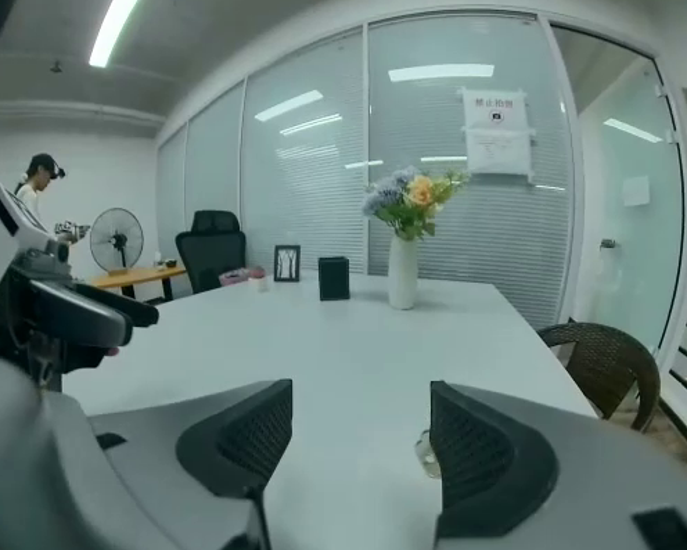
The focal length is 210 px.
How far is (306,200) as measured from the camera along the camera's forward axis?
1.295 meters

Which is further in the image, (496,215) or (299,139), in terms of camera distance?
(299,139)

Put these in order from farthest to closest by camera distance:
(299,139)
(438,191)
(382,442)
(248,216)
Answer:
(248,216) > (299,139) > (438,191) > (382,442)

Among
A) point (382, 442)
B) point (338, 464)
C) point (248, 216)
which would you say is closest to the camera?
point (338, 464)

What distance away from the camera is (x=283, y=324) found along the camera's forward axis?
0.444m

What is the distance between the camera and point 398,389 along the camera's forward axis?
23.4 centimetres

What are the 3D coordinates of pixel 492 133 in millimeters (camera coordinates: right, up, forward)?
(704, 692, 763)

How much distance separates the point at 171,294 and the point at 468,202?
91.00 inches

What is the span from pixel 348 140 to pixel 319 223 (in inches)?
20.61

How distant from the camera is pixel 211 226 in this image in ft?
4.344

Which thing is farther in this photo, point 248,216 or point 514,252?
point 248,216

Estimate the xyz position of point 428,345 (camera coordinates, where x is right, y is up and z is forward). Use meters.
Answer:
(0.146, -0.122, 0.333)

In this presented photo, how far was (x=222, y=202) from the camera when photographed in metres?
1.703

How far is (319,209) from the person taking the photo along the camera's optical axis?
1266 millimetres

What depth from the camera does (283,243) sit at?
144.5cm

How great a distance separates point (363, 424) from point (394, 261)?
38.7 centimetres

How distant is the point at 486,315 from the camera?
0.439 m

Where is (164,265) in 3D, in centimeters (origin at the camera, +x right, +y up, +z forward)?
(-148.3, 8.9, 145.7)

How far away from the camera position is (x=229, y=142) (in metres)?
1.559

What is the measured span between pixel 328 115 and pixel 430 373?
56.36 inches

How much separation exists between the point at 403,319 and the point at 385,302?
118mm

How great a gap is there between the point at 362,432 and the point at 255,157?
1.787 meters

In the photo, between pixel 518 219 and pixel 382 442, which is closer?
pixel 382 442
